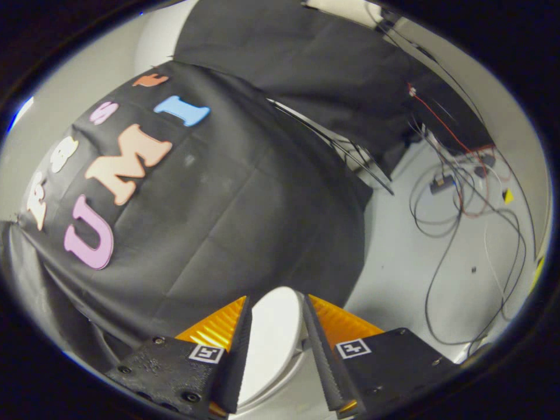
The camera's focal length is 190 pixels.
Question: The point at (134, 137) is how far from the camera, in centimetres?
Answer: Approx. 56.6 centimetres.

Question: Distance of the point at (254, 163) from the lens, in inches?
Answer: Approx. 27.1 inches.

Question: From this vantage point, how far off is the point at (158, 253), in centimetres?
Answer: Approx. 54.8 centimetres.

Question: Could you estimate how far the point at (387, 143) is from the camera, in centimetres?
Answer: Approx. 86.8 centimetres.

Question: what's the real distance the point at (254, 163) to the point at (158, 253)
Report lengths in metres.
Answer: Approx. 0.521 metres.

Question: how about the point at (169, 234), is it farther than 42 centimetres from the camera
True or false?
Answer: True.

